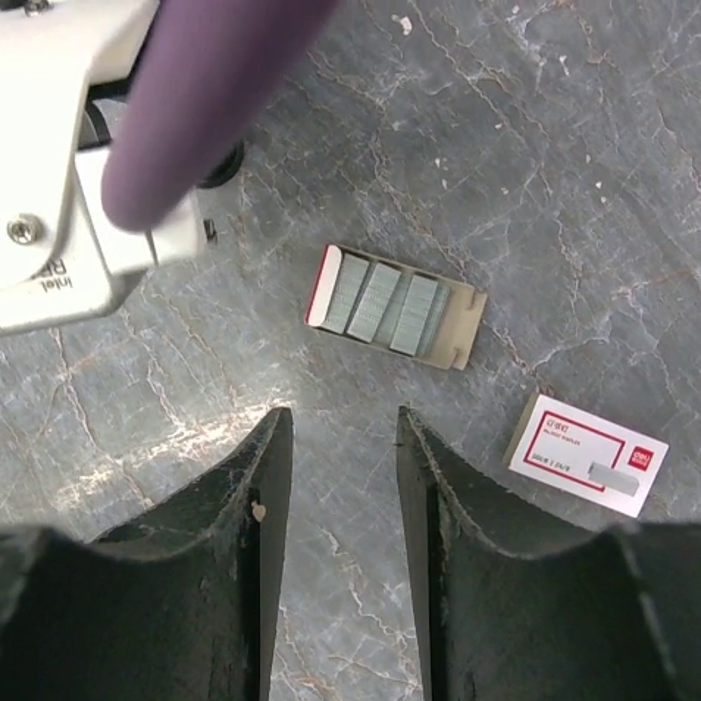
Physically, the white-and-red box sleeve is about 7 centimetres in length.
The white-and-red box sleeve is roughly 4 centimetres across.
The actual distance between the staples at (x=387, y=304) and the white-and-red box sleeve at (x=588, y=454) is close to 12 centimetres.
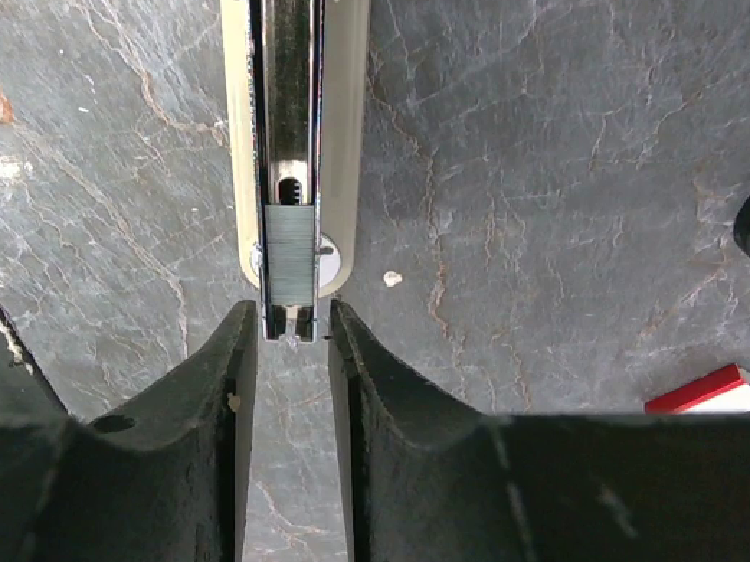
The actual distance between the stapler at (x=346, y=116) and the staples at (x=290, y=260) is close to 4 centimetres.
